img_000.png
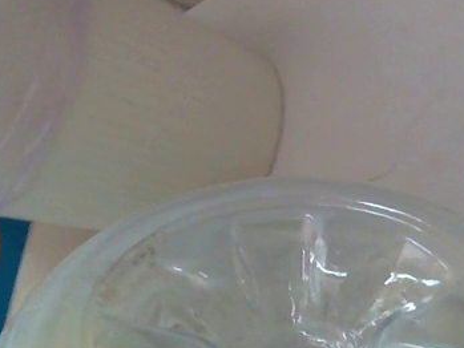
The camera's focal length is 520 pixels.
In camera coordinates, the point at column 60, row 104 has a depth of 38 centimetres.
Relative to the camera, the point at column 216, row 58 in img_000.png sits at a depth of 47 centimetres.
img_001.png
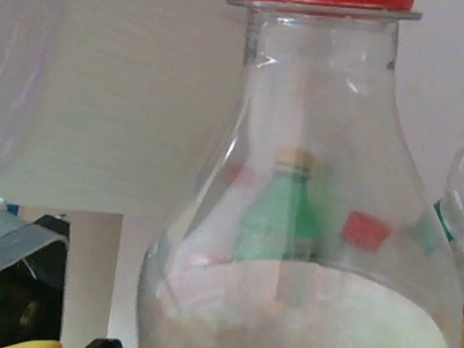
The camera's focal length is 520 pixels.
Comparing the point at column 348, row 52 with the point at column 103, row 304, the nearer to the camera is the point at column 348, row 52.
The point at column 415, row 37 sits 35 centimetres from the camera.
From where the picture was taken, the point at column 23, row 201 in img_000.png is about 41 centimetres away.
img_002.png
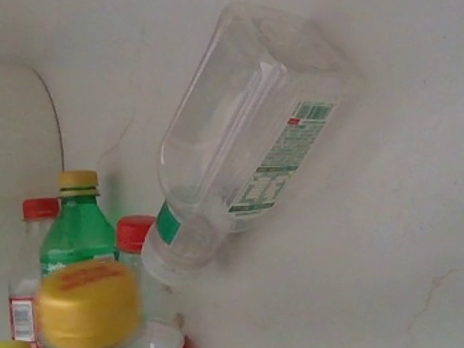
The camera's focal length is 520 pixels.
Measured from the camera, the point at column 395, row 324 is 23 centimetres away.
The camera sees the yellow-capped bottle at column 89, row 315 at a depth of 16 centimetres.
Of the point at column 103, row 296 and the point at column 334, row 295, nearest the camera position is the point at column 103, row 296.
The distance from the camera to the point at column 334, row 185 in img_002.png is 26 centimetres.
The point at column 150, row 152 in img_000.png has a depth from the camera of 42 centimetres.
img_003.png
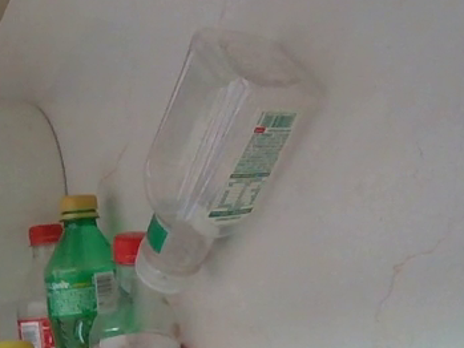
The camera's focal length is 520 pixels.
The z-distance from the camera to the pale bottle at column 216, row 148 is 26 centimetres.
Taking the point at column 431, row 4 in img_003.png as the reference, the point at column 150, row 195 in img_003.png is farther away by 8 centimetres.
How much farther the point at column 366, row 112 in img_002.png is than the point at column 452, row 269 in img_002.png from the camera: 3 centimetres.
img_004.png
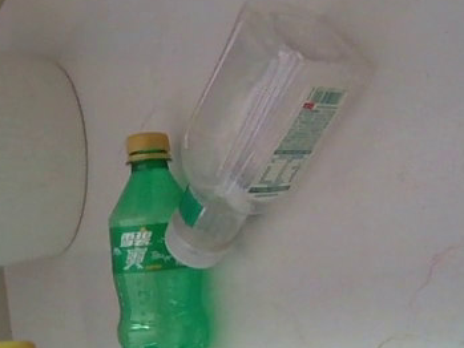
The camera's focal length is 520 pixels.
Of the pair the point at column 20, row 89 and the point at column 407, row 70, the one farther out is the point at column 20, row 89.
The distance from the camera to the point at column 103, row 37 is 50 centimetres.
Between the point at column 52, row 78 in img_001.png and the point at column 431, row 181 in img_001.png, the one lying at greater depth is the point at column 52, row 78 in img_001.png.
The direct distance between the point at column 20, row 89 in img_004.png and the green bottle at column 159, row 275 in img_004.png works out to 27 centimetres.
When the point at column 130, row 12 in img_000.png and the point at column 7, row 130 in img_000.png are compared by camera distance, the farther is the point at column 130, row 12 in img_000.png.
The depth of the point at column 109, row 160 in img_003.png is 47 centimetres.
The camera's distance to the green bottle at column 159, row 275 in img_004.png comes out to 35 centimetres.
